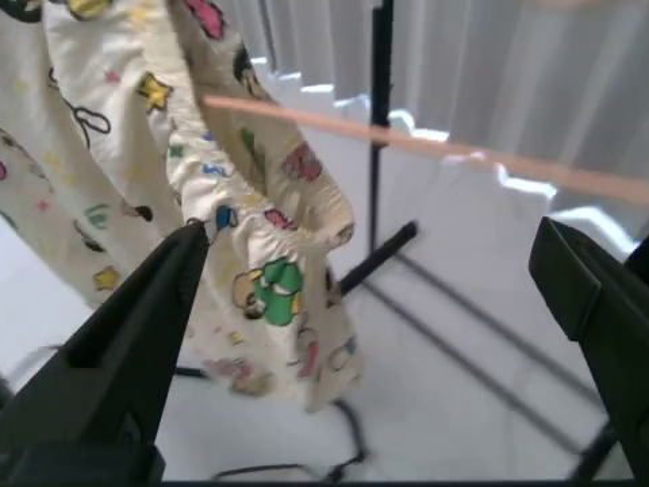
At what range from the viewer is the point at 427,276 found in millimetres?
1286

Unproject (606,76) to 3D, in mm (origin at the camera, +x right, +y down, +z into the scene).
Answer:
(737, -437, 1113)

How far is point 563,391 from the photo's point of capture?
1050 millimetres

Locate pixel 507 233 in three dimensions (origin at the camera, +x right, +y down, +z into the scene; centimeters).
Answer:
(57.4, -3.3, 135.8)

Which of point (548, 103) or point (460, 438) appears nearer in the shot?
point (460, 438)

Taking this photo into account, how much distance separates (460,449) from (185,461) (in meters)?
0.632

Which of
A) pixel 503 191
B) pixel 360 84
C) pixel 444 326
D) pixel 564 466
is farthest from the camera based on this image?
pixel 360 84

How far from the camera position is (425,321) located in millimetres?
1198

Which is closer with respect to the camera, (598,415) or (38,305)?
(598,415)

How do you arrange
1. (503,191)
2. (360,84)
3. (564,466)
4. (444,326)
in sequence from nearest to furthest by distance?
1. (564,466)
2. (444,326)
3. (503,191)
4. (360,84)

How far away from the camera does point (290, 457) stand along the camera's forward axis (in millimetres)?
1007

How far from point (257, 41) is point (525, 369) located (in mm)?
1730

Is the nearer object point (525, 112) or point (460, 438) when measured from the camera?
point (460, 438)

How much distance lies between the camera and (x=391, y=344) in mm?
1167

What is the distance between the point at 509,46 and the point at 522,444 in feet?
3.568

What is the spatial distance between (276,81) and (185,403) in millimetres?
1410

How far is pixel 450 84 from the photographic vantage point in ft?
4.904

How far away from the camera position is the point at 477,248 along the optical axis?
1335 millimetres

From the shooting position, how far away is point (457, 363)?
111.7 cm

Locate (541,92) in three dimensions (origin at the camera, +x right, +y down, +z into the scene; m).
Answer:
(0.649, -0.452, 1.286)

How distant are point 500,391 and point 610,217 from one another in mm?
708

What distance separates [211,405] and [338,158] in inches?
37.32

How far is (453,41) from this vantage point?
1.378 m
